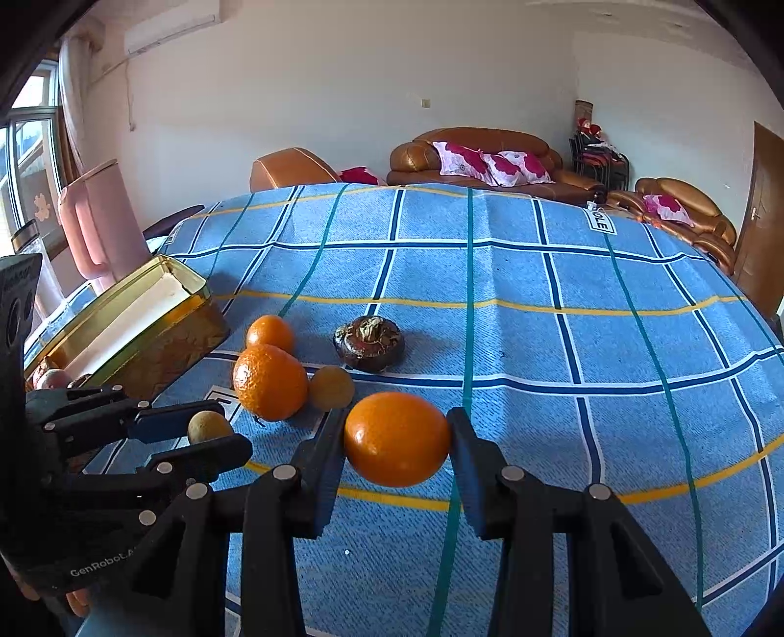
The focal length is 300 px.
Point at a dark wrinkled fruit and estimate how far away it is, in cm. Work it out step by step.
Location: (368, 343)
Edges: (340, 358), (399, 329)
Span in pixels = √((399 - 340)² + (358 - 329)²) = 66 px
Actual span ≈ 4.1 cm
Distance = focal length · actual span / span in pixels = 300 · 4.1 / 66 = 18.6 cm
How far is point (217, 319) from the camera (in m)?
0.22
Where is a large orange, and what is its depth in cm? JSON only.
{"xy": [270, 330], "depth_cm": 18.8}
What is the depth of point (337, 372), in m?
0.17
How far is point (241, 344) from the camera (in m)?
0.22
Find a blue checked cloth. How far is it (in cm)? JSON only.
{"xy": [613, 359], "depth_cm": 17.8}
